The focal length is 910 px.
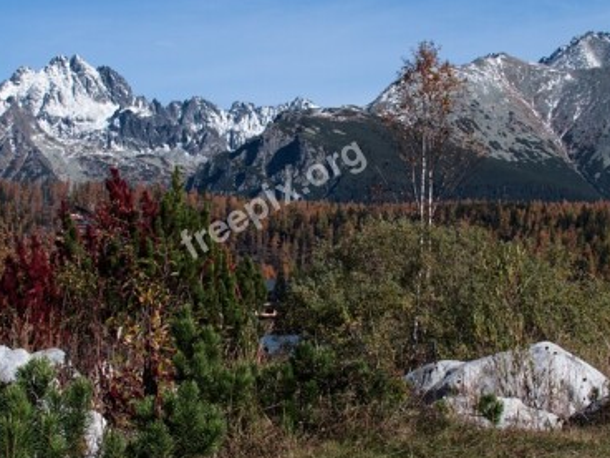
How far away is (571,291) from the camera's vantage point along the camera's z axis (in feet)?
53.4

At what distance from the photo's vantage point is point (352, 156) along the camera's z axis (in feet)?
60.9

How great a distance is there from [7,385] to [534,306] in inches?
432

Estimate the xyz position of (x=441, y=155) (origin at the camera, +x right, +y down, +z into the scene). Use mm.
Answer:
(2963, -1592, 19724)

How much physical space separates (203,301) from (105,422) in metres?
8.26

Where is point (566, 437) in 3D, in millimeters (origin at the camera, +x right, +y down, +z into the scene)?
(2251, 1794, 7758)

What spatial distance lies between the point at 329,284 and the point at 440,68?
17.6 ft

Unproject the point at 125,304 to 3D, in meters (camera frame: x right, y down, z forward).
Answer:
(-2.39, 1.00, 12.03)

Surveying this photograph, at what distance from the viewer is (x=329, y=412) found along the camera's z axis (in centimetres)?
806

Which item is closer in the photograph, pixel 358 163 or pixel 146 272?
pixel 146 272

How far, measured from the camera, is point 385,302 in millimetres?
15676

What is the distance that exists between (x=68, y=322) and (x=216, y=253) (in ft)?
14.8

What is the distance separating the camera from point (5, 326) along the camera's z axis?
13319mm

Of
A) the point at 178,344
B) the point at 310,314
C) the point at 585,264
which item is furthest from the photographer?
the point at 585,264

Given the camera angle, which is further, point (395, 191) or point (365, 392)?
point (395, 191)

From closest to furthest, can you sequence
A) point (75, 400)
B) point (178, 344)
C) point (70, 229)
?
point (75, 400) → point (178, 344) → point (70, 229)

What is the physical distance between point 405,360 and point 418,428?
16.3 feet

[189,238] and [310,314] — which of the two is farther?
[310,314]

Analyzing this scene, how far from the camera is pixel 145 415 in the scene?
5.75m

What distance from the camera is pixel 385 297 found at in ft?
51.7

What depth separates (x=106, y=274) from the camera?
42.4 ft

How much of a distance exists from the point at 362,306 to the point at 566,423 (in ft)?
25.1

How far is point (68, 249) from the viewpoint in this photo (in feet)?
46.5
